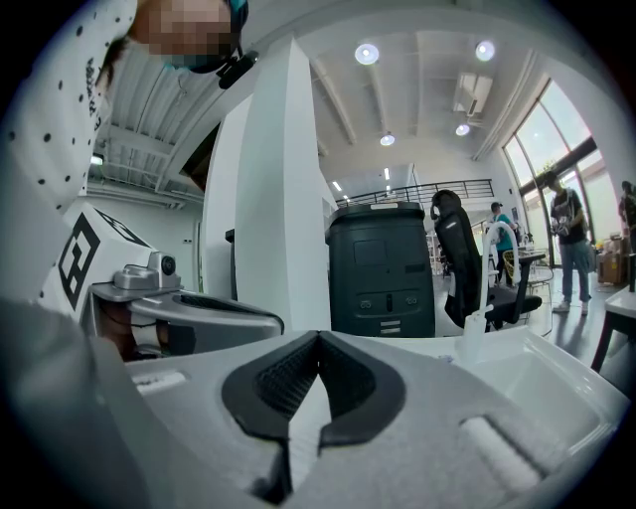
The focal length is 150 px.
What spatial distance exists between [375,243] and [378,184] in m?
5.951

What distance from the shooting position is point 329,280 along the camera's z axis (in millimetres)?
823

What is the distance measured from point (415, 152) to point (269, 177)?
657.4cm

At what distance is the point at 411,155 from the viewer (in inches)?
176.31

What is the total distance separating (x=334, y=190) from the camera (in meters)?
6.136

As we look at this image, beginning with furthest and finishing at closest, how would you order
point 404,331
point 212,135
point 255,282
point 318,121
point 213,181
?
point 318,121
point 212,135
point 213,181
point 404,331
point 255,282

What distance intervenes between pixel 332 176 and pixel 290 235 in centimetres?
609.3

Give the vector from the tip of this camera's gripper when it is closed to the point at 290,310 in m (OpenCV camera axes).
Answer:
(-0.061, 0.078, 0.232)

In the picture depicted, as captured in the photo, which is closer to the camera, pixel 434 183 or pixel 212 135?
pixel 212 135

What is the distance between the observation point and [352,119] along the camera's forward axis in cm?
408.6

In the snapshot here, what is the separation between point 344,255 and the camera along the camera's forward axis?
2.401ft

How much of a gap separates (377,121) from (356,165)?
69.99 inches

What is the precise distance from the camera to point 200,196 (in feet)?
8.398

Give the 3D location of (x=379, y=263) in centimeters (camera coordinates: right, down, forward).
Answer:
(28.2, 4.1, 68.4)

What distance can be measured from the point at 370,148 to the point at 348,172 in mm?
1292

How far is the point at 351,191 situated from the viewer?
5942 millimetres

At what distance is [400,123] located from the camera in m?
3.885

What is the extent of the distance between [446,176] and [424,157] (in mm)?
1062

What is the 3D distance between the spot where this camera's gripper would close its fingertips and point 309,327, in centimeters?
33.8

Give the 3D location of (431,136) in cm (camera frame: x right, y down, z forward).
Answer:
(429.0, -453.7, 405.2)

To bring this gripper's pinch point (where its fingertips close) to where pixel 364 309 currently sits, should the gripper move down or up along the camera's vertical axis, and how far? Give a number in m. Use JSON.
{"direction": "down", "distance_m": 0.210}

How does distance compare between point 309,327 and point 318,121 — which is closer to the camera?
point 309,327

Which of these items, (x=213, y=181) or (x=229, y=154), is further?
(x=229, y=154)

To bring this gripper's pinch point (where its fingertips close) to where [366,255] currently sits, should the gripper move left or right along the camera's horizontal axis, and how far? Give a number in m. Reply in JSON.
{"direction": "right", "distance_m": 0.229}

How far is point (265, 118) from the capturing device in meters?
0.402

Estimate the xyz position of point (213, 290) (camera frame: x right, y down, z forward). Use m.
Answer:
(-0.790, 0.265, 0.968)

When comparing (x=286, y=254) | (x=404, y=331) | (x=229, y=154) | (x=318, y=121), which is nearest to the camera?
(x=286, y=254)
